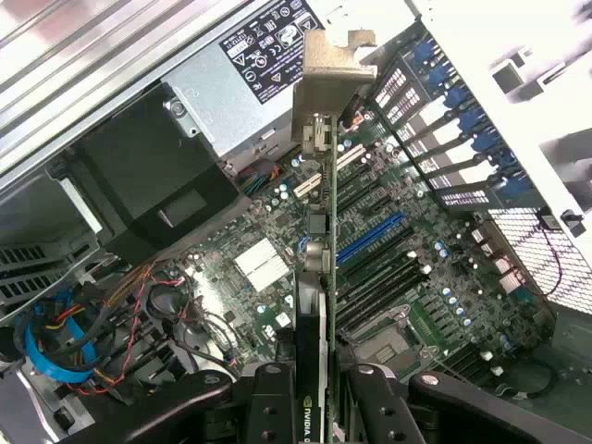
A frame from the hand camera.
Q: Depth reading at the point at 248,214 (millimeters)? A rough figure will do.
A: 389
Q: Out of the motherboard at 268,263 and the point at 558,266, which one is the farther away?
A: motherboard at 268,263
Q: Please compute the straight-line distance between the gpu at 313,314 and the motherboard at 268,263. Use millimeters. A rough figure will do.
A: 260
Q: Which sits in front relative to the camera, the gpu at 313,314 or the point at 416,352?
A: gpu at 313,314
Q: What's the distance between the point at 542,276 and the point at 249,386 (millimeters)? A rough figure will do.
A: 320
